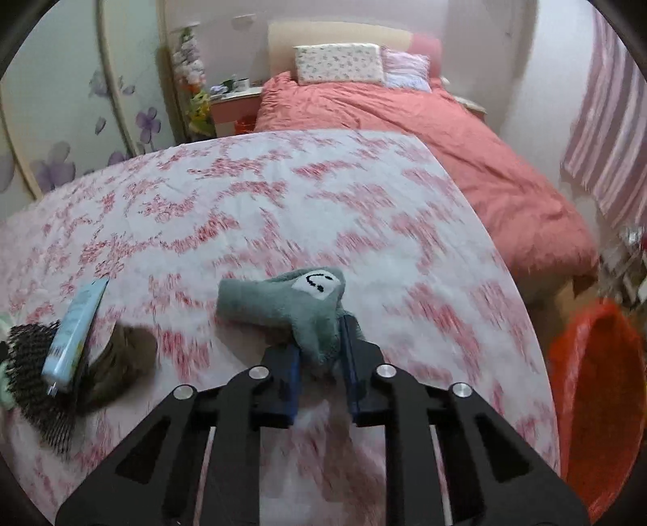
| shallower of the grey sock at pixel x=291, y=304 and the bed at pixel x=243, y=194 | The grey sock |
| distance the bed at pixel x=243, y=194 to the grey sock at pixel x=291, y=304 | 136 millimetres |
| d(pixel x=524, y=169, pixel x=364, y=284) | 1254 millimetres |
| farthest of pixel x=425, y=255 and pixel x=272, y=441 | Pixel x=425, y=255 |
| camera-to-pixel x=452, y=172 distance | 745 millimetres |
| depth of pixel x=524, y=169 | 845 millimetres |
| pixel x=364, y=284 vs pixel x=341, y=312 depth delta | 34 millimetres |
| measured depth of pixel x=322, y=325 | 105 millimetres |
